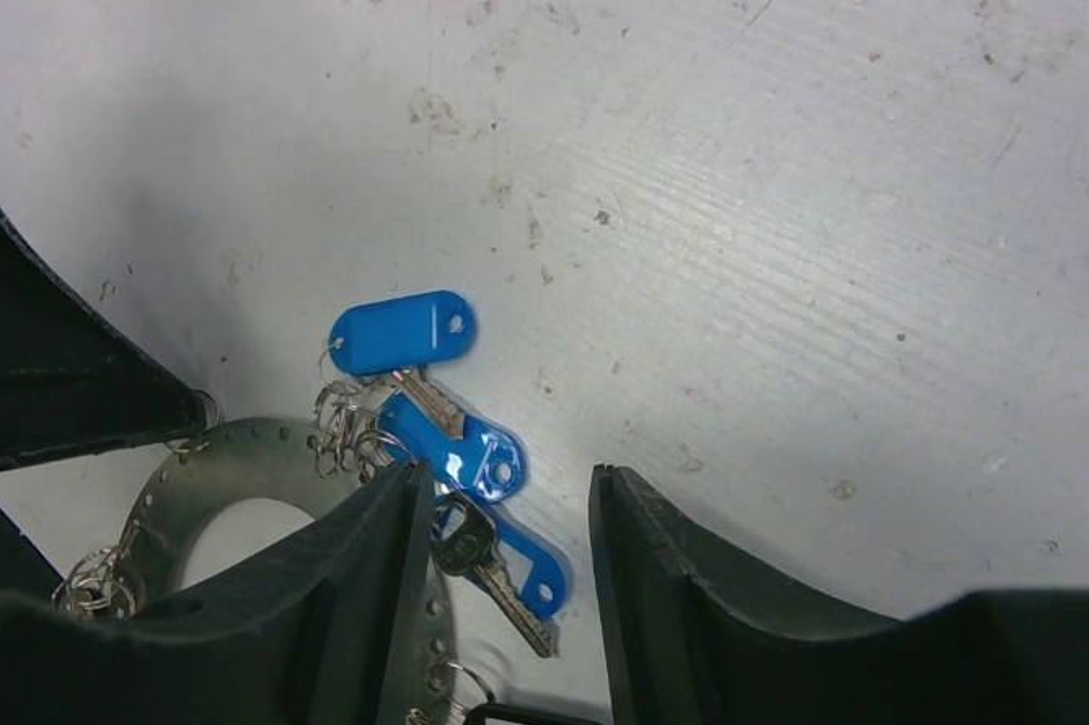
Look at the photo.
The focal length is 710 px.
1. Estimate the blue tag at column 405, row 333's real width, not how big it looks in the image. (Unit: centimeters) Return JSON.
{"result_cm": 2.1}
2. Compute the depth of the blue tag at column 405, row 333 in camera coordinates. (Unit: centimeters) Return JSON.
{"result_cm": 21.2}
